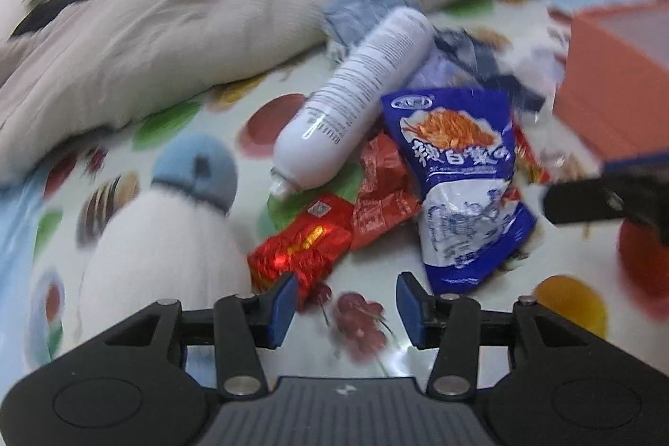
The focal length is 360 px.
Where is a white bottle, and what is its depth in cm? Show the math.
Location: (363, 99)
Edge pixels: (324, 85), (371, 124)
Size in the image = sqrt((371 - 324)**2 + (124 - 85)**2) = 61 px
Actual size ~ 5.3 cm
Distance = focal length * actual size / size in the image = 360 * 5.3 / 61 = 31.3 cm
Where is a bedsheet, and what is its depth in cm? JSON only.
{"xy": [562, 303], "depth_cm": 21.2}
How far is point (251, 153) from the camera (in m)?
0.357
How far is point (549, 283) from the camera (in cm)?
22.3
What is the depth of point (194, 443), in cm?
4.2
